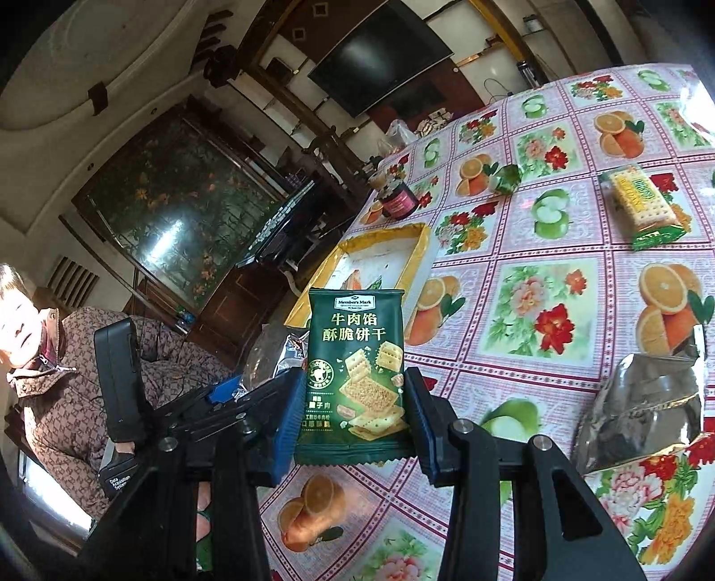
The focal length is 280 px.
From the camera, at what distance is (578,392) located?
125mm

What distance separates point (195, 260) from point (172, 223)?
51.6cm

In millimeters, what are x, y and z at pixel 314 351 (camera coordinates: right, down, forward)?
(-17, 22, 119)

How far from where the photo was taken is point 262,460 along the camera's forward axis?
0.211ft

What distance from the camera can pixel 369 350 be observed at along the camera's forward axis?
12.1cm

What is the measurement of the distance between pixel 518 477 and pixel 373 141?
9.902ft

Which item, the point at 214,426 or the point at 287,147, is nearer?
the point at 214,426

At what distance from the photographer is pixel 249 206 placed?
119.35 inches

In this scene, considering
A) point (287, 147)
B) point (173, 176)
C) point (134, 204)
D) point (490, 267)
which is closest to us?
point (490, 267)

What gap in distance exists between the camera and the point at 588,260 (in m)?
0.165

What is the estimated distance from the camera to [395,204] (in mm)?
440

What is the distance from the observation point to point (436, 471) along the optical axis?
0.208ft

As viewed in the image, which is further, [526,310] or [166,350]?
[166,350]

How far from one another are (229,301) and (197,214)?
109.9cm

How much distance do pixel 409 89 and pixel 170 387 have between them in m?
2.593

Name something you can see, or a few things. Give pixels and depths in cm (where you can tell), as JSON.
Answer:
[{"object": "tray", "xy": [422, 250], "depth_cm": 30.3}, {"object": "upright dark green biscuit packet", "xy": [357, 357], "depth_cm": 11.8}, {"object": "patterned jacket", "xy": [67, 393]}]

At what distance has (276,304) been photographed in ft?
10.067

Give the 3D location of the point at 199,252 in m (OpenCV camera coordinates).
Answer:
(-1.728, -0.559, 2.691)
